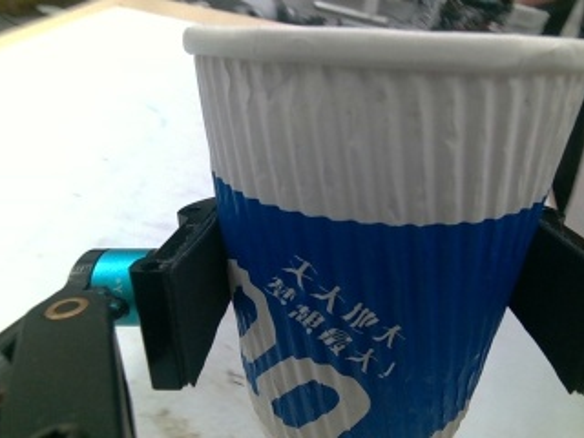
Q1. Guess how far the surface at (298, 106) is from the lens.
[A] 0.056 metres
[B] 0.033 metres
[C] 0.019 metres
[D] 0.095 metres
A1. [A]

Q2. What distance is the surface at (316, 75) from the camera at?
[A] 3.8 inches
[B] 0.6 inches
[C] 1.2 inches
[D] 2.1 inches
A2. [D]

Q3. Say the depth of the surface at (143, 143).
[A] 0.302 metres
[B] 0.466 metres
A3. [A]

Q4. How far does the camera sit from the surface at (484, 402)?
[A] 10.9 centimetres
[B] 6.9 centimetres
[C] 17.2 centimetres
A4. [C]

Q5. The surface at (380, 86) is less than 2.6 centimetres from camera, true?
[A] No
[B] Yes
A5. [A]

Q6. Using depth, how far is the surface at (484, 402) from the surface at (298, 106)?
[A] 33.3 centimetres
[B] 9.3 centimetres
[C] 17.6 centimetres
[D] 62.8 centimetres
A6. [C]

